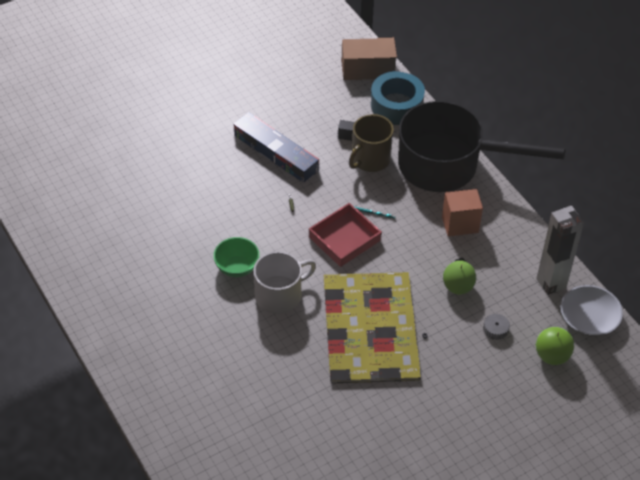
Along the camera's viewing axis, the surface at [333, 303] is 2.5 m out.
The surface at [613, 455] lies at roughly 2.3 m from the camera.
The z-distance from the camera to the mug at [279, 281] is 2.5 m.
